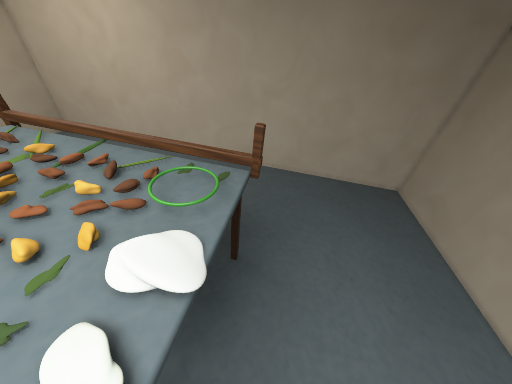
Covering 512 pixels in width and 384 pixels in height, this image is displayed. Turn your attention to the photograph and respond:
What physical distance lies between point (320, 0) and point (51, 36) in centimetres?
307.3

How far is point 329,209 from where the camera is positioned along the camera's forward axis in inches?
79.07

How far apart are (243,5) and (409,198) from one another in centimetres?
267.8

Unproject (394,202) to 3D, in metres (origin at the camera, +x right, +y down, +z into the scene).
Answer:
(1.661, 0.126, 2.228)

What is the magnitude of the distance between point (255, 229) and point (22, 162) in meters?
1.447

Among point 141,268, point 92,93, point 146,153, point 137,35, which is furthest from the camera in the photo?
point 92,93

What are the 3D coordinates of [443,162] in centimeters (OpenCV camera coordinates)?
(184.5, -29.0, 182.8)

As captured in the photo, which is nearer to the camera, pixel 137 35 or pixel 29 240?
pixel 29 240

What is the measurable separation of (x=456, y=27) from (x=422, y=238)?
1820 millimetres

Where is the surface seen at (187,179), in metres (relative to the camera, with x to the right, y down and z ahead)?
(-0.331, -0.060, 0.898)

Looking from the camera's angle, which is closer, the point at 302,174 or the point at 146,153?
the point at 146,153

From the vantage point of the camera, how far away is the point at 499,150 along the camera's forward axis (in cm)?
137.1

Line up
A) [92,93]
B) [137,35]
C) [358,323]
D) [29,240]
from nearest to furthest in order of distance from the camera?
[29,240] → [358,323] → [137,35] → [92,93]

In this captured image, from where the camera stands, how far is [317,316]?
116.5cm

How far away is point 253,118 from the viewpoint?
2287mm

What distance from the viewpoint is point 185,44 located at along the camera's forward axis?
6.516ft

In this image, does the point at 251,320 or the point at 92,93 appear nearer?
the point at 251,320

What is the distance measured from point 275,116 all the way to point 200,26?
1.155 meters

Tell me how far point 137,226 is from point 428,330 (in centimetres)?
174.5

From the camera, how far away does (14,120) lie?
1167mm

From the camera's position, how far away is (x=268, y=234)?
1652 millimetres

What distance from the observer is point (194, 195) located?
80.8 centimetres

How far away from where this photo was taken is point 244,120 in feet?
7.625
